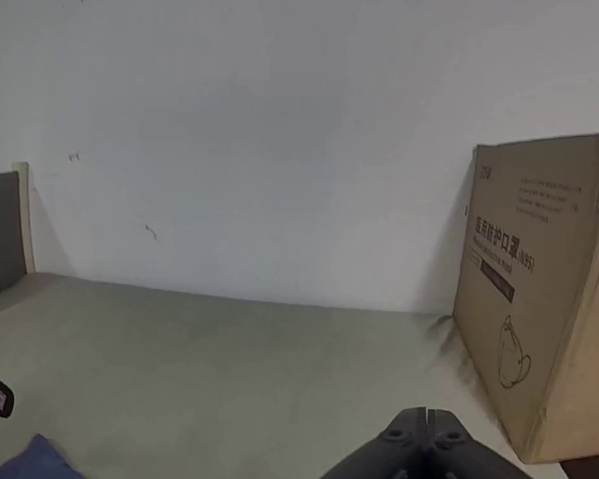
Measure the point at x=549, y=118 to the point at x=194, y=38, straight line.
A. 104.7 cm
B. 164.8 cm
A

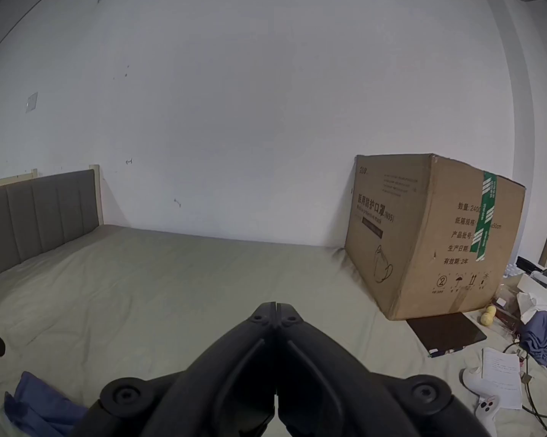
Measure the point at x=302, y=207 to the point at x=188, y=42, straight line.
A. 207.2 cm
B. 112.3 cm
B

